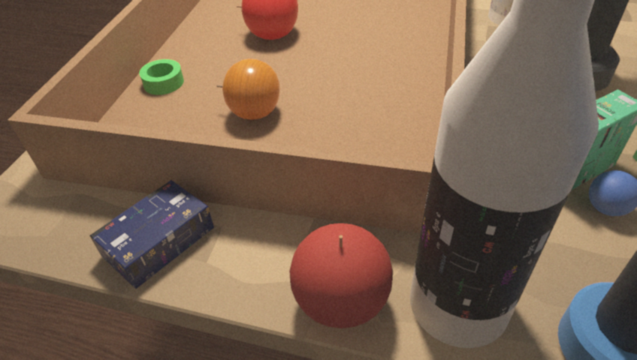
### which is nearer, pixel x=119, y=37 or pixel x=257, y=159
pixel x=257, y=159

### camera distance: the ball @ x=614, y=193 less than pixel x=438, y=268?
nope

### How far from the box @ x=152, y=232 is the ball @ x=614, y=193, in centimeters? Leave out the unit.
38.6

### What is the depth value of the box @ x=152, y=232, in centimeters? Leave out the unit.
40.9

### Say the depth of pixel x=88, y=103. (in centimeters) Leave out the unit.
54.0

